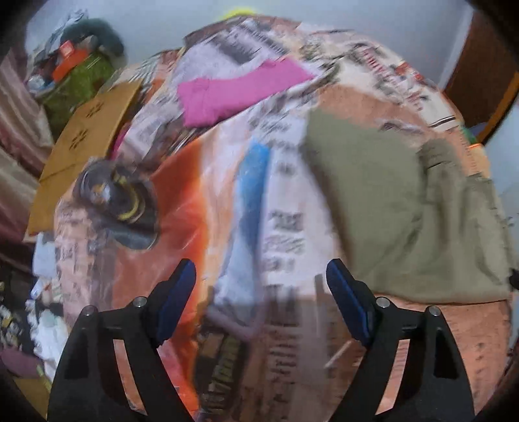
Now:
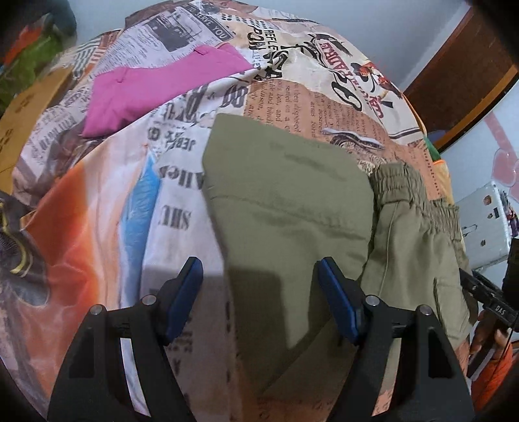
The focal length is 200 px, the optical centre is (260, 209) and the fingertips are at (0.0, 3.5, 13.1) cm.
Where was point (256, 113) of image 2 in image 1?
[327, 109]
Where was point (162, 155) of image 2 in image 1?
[263, 137]
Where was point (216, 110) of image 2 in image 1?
[297, 107]
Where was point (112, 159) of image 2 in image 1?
[222, 140]
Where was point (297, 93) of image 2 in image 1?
[352, 94]
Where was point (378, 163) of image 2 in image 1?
[420, 144]
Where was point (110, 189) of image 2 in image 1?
[223, 160]
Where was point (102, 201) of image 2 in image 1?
[216, 168]
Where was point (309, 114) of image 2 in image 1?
[363, 109]
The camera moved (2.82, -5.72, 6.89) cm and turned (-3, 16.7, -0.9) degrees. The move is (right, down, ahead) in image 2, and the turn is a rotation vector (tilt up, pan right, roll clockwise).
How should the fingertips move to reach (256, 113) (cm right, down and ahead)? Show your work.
In image 1: (327, 109)
Lens distortion: too large to triangulate
Depth ~ 20.1 cm
Right of the camera ~ -0.5 cm
Down from the camera ~ -10.5 cm
Offset = (right, down, depth) - fingertips = (-0.5, -10.5, 20.1) - (0.0, 3.5, 13.1) = (-0.5, -14.0, 7.0) cm
Is that point where the fingertips would close? no
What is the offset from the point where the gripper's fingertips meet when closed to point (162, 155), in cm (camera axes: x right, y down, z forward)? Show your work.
In image 1: (263, 137)
Lens distortion: too large to triangulate
Depth ~ 15.9 cm
Right of the camera ~ -8.8 cm
Down from the camera ~ -4.8 cm
Offset = (right, down, depth) - fingertips = (-8.8, -4.8, 15.9) - (0.0, 3.5, 13.1) = (-8.8, -8.3, 2.8) cm
Is that point where the fingertips would close? no
